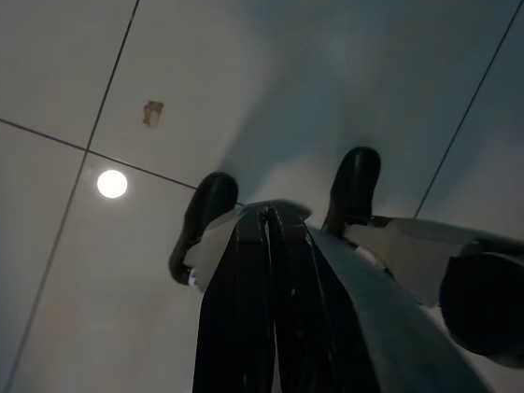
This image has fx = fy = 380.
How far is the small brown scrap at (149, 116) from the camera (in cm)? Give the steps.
Actual size ≈ 4.2 cm
Endpoints: (147, 126), (155, 100)
Apparent size = √((155 - 147)² + (126 - 100)²) = 27 px
Distance = focal length · actual size / apparent size = 380 · 4.2 / 27 = 59.1 cm
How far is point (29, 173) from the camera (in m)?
0.58
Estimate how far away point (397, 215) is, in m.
0.68
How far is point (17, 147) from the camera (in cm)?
57.8
